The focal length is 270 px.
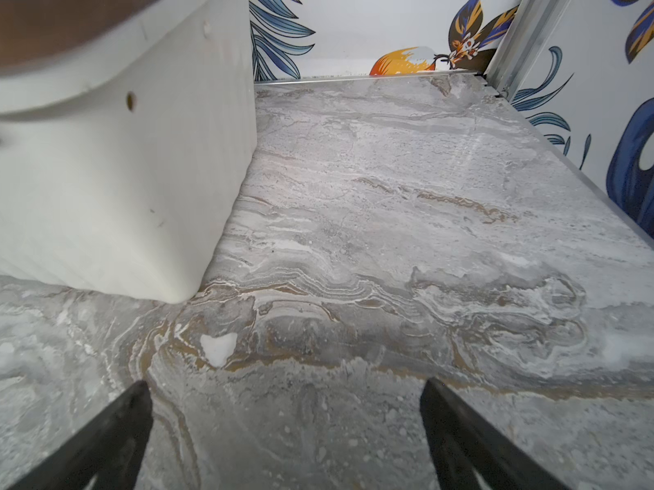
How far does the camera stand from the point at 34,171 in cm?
7.8

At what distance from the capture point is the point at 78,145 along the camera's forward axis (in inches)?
2.96

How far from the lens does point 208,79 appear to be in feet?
0.43

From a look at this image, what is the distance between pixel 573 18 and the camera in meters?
0.29

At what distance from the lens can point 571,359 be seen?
0.18 meters

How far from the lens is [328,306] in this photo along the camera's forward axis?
7.00 inches

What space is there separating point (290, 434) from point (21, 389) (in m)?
0.15

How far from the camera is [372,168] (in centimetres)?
26.6

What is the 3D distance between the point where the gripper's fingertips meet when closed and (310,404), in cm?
5.5

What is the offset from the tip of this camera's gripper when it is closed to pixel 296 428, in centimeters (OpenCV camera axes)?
(-0.3, 3.6, 4.1)

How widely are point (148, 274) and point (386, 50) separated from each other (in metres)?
0.40

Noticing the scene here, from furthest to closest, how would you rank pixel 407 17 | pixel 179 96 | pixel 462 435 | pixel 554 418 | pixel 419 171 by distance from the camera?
pixel 407 17 > pixel 419 171 > pixel 554 418 > pixel 179 96 > pixel 462 435

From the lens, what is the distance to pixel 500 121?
0.34 metres

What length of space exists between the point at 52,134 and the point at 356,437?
16.5cm

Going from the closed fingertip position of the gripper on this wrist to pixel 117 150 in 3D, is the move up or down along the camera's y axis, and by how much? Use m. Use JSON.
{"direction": "up", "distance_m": 0.079}

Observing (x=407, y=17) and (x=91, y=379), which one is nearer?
(x=91, y=379)

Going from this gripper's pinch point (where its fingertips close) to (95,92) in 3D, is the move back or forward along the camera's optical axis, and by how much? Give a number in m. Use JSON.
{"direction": "back", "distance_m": 0.024}

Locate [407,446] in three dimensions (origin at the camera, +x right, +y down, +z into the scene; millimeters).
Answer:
(37, 89, 138)

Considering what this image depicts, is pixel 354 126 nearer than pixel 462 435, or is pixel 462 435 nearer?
pixel 462 435

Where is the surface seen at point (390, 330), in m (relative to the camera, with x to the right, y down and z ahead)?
(0.036, 0.048, 0.173)

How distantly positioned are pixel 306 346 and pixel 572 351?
15.2cm

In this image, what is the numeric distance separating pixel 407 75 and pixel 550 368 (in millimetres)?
368

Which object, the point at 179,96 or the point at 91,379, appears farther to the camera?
the point at 91,379

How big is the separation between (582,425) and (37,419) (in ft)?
0.89

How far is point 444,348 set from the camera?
0.17 m

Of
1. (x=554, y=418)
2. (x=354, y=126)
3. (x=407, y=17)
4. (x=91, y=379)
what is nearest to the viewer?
(x=91, y=379)

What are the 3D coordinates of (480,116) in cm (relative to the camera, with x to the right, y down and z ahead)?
(17.4, -14.0, 34.4)
